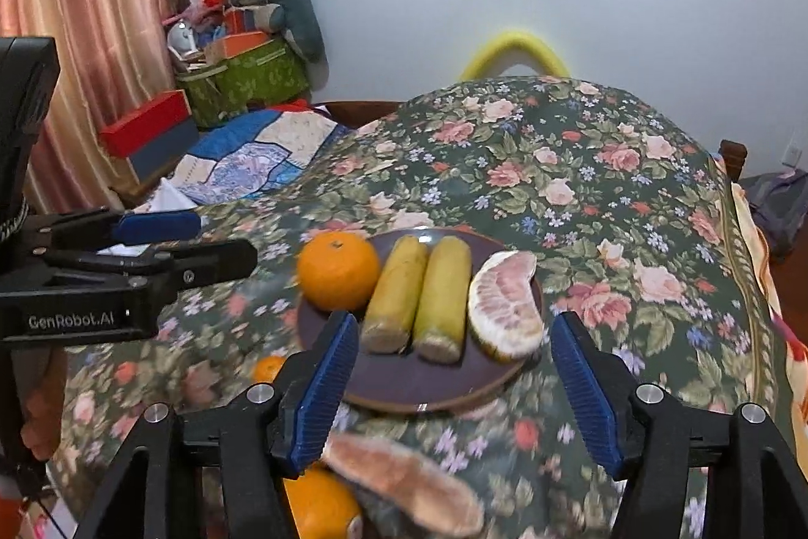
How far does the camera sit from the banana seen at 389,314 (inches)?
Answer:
Roughly 10.0 in from the viewpoint.
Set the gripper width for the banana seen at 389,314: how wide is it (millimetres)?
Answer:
That'd be about 33 mm.
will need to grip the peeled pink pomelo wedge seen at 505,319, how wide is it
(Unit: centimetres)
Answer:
It measures about 4.8 cm.
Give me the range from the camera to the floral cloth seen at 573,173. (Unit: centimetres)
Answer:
The camera is 46.1 cm from the floral cloth seen at 573,173.
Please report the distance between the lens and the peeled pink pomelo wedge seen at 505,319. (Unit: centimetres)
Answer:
It's roughly 25.2 cm from the lens.
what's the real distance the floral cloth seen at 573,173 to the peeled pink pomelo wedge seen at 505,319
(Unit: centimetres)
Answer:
About 27.3 cm apart.
